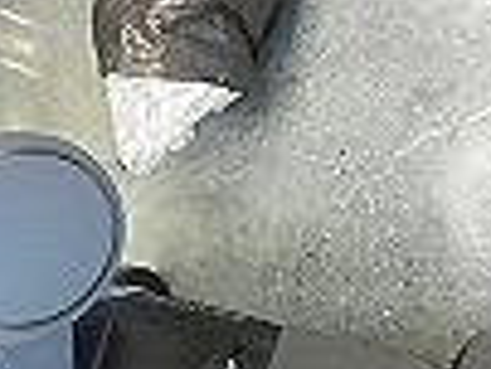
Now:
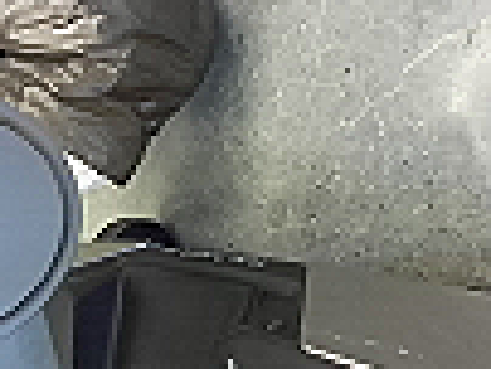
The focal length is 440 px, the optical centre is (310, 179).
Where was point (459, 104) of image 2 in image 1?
[441, 192]
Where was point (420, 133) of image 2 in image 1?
[405, 214]
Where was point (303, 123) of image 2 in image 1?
[301, 194]
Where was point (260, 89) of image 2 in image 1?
[265, 159]
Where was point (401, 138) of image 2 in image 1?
[387, 217]
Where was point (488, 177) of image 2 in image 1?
[463, 262]
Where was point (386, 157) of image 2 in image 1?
[372, 234]
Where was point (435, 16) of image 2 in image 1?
[423, 113]
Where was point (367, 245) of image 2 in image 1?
[347, 315]
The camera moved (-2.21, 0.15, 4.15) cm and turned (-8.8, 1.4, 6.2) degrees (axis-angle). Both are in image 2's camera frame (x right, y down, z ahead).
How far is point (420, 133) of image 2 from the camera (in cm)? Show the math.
Same point in image 1: (405, 214)
Lens distortion: small
With the camera's turn undone = (405, 214) rotated by (8.8, -1.4, -6.2) degrees = (393, 137)
Parallax in x = 393 - 420 = -27 px
Pixels from centre = 393 - 310 = 83 px
Depth = (focal length × move right - pixels from centre × move ahead) / parallax = (440 × (-2.21) - 83 × 4.15) / (-27) = (-972.4 - 344.45) / (-27) = -1316.85 / (-27) = 48.8 cm
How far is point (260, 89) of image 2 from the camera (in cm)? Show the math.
Same point in image 1: (265, 159)
Lens distortion: small
With the camera's turn undone = (265, 159) rotated by (8.8, -1.4, -6.2) degrees = (248, 96)
Parallax in x = 248 - 260 = -12 px
Pixels from centre = 248 - 310 = -62 px
Depth = (focal length × move right - pixels from centre × move ahead) / parallax = (440 × (-2.21) - (-62) × 4.15) / (-12) = (-972.4 - (-257.3)) / (-12) = -715.1 / (-12) = 59.6 cm
